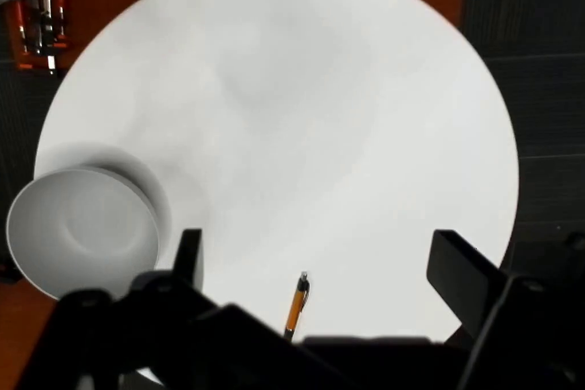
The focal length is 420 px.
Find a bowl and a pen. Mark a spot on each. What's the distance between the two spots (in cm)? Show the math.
Bowl: pixel (90, 230), depth ~ 53.3 cm
Pen: pixel (297, 305), depth ~ 57.6 cm
Difference across the image ~ 29.0 cm
Depth difference = 57.6 - 53.3 = 4.3 cm
Total distance = sqrt(difference across the image**2 + depth difference**2) = sqrt(29.0**2 + 4.3**2) = 29.3 cm
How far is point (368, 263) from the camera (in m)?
0.556
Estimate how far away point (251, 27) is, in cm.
45.9
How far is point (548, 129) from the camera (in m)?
1.235
